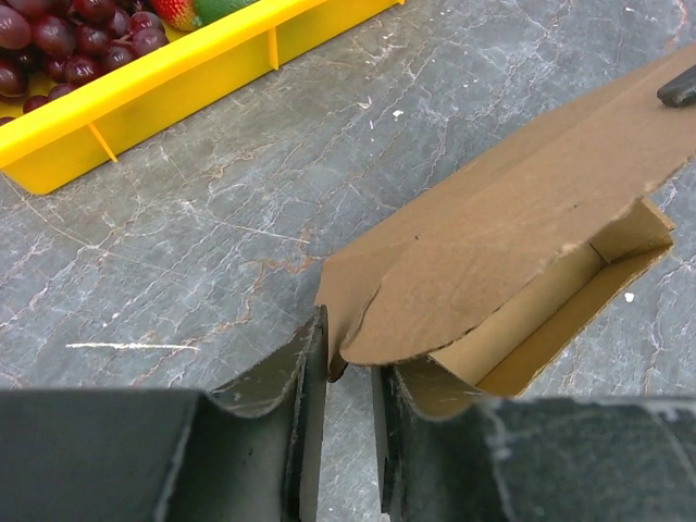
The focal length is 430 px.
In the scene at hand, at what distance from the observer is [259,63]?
0.943ft

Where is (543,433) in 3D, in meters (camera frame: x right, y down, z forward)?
(0.014, 0.013, 0.032)

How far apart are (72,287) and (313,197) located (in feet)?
0.49

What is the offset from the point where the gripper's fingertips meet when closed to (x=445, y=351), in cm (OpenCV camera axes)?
(5.5, 3.3, 9.8)

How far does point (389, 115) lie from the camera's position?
309mm

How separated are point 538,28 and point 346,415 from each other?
355 millimetres

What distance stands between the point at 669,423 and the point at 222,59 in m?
0.28

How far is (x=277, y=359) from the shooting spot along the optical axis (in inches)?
3.82

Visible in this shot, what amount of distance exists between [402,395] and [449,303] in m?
0.02

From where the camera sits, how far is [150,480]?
0.098 ft

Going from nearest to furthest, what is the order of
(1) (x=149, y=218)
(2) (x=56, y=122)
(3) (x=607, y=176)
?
(3) (x=607, y=176) → (2) (x=56, y=122) → (1) (x=149, y=218)

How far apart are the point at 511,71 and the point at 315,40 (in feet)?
0.52

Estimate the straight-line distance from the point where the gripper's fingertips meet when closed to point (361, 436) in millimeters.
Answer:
110

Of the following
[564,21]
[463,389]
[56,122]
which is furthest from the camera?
[564,21]

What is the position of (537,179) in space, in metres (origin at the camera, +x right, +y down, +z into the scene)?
(0.052, -0.023, 0.120)

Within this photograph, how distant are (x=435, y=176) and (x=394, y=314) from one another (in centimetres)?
21.4

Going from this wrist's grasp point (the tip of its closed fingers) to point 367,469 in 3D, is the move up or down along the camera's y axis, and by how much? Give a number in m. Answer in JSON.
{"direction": "down", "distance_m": 0.090}

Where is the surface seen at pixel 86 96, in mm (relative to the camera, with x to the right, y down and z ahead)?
(-134, -83, 211)

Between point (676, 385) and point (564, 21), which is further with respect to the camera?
point (564, 21)

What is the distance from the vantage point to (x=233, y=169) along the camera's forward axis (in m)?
0.28

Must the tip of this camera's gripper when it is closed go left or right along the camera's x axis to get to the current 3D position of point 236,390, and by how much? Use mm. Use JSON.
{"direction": "left", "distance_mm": 19}

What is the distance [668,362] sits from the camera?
26.8cm

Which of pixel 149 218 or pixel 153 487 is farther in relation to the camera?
pixel 149 218

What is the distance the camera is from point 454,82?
329mm

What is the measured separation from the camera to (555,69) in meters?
0.35

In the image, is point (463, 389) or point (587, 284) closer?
point (463, 389)

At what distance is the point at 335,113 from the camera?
30.4 centimetres
